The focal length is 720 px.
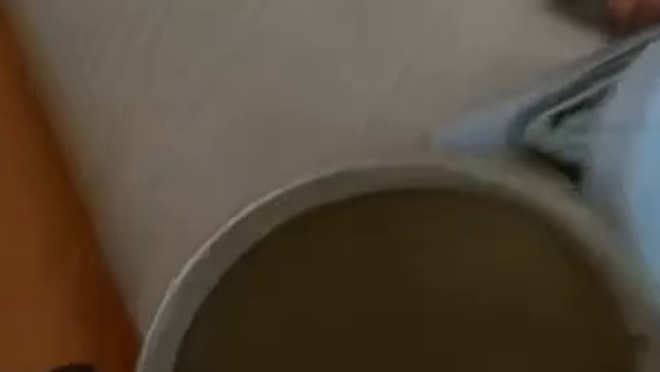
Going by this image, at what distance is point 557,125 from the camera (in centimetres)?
10.0

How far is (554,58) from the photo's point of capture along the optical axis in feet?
0.60

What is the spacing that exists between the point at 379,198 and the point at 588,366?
29 millimetres

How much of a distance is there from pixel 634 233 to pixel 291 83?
0.11 metres

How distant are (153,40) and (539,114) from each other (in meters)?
0.10

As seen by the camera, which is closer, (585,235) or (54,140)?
(585,235)

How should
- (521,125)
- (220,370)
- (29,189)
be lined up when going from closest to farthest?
(220,370), (521,125), (29,189)

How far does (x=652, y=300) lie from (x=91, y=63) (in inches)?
5.60

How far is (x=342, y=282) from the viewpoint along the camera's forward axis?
0.248 feet

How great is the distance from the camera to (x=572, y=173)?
9.5 centimetres

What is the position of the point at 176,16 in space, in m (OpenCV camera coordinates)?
(-0.037, -0.041, 0.178)

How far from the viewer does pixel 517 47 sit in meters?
0.18

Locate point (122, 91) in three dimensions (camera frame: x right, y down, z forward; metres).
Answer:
(-0.051, -0.023, 0.177)

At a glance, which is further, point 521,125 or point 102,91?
point 102,91

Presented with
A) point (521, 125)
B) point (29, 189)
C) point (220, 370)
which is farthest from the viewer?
point (29, 189)

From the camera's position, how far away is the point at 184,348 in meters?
0.07

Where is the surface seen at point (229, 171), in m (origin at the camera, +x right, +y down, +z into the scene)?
(-0.025, -0.003, 0.180)

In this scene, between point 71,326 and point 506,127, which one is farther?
point 71,326

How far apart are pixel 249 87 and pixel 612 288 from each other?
119 mm

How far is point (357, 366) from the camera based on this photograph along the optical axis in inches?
2.97

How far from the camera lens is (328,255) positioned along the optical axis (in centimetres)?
7.6

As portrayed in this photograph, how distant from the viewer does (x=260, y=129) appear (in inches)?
7.08
